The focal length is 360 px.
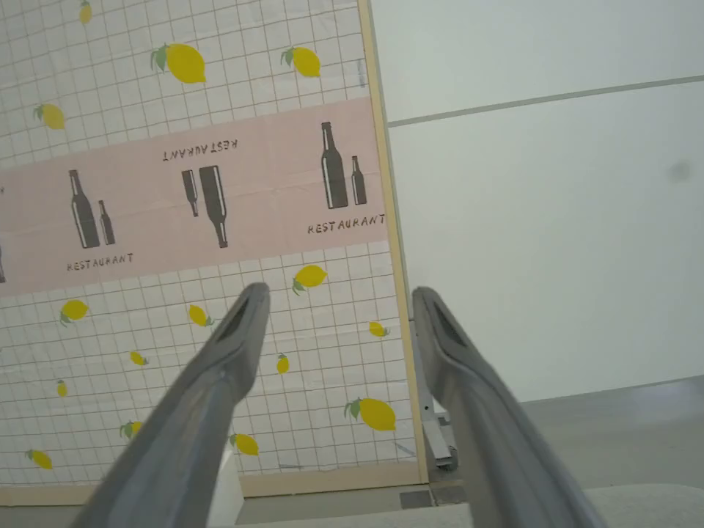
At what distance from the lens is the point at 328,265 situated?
81.9 cm

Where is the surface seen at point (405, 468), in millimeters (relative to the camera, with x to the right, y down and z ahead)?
(130, 494, 881)

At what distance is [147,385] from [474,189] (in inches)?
38.47

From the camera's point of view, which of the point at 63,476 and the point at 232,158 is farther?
the point at 63,476

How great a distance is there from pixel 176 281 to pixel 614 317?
1152mm

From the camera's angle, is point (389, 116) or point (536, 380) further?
point (536, 380)

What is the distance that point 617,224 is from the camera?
3.242 ft

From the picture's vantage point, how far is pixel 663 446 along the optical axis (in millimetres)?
900

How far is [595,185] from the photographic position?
973mm

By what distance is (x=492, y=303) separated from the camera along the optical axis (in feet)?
3.349

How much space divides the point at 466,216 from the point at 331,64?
20.06 inches

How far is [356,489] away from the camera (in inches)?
35.19

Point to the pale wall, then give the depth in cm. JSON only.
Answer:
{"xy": [592, 219], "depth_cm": 98.7}

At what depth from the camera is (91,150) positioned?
782 millimetres

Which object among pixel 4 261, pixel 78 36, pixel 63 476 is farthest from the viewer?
pixel 63 476

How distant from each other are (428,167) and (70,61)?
34.85 inches

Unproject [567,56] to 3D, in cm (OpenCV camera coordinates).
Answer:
(54.1, -52.3, 92.6)

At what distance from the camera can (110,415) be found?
88.3cm

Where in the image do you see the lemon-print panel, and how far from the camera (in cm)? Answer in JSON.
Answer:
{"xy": [151, 367], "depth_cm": 86.1}
